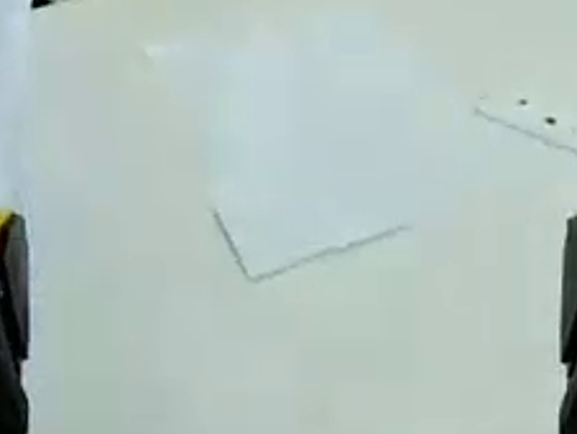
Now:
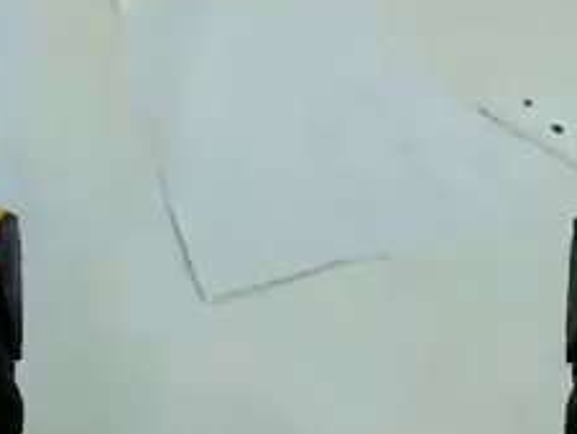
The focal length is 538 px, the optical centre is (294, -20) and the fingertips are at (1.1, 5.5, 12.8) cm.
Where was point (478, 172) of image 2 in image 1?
[481, 161]
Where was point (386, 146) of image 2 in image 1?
[400, 148]
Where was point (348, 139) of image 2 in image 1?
[366, 145]
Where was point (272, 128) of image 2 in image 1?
[298, 143]
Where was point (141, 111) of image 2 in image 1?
[182, 140]
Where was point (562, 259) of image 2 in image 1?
[559, 256]
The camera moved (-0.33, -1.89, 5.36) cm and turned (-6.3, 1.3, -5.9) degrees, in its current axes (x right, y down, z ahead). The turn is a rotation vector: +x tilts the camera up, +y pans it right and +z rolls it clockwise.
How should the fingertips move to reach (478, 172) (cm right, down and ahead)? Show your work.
Same point in image 1: (481, 161)
Lens distortion: large, but it has little effect on this depth
Without the rotation = (481, 161) rotated by (6.3, -1.3, 5.9) degrees = (446, 113)
Parallax in y = 113 - 172 = -59 px
Pixels from centre = 113 - (-20) = 133 px
Depth = (focal length · move down - pixels from centre · move ahead) / parallax = (538 · (-1.89) - 133 · 5.36) / (-59) = (-1016.82 - 712.88) / (-59) = -1729.7 / (-59) = 29.3 cm
Right of the camera ≈ 11.0 cm
Down from the camera ≈ 11.4 cm
From the fingertips = (right, down, depth) - fingertips = (11.0, 11.4, 29.3) - (1.1, 5.5, 12.8) = (9.9, 5.9, 16.5) cm
Would the fingertips close on that exact spot? no
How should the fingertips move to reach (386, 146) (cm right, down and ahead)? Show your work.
Same point in image 1: (400, 148)
Lens distortion: small
Without the rotation = (400, 148) rotated by (6.3, -1.3, 5.9) degrees = (370, 94)
Parallax in y = 94 - 146 = -52 px
Pixels from centre = 94 - (-20) = 114 px
Depth = (focal length · move down - pixels from centre · move ahead) / parallax = (538 · (-1.89) - 114 · 5.36) / (-52) = (-1016.82 - 611.04) / (-52) = -1627.86 / (-52) = 31.3 cm
Right of the camera ≈ 5.6 cm
Down from the camera ≈ 10.1 cm
From the fingertips = (right, down, depth) - fingertips = (5.6, 10.1, 31.3) - (1.1, 5.5, 12.8) = (4.5, 4.6, 18.5) cm
Would the fingertips close on that exact spot? no
